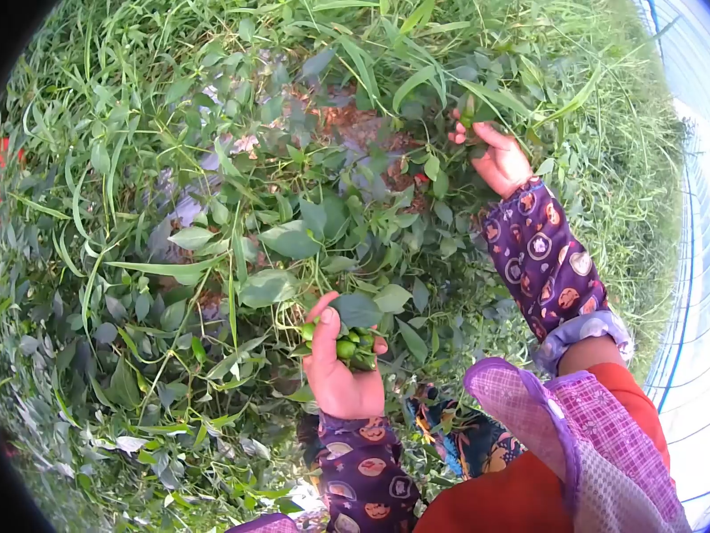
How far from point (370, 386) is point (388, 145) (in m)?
0.598

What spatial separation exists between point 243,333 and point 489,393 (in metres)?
0.514

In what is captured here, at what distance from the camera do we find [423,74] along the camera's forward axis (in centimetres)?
20.8

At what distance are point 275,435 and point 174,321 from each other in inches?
16.58

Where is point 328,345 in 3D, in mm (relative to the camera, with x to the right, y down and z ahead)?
(-25, 73, 245)

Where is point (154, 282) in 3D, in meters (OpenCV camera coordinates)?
(-0.441, 0.034, 0.479)

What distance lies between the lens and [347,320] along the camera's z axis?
0.851 feet

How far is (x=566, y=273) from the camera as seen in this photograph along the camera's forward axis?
0.851ft

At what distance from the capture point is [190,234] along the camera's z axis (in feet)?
0.948

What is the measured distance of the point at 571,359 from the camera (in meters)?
0.222

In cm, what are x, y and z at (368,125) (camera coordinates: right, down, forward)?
(2.8, -35.3, 61.7)

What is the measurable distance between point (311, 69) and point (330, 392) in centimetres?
35.7

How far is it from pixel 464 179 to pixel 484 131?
0.417 ft

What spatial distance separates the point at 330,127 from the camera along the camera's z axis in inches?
23.74

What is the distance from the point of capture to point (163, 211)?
49.0 centimetres

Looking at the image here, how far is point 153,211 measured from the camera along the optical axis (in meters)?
0.468

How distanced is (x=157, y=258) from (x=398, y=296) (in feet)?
1.713

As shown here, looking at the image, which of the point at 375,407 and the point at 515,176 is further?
the point at 515,176

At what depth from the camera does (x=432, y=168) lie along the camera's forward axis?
0.325 meters
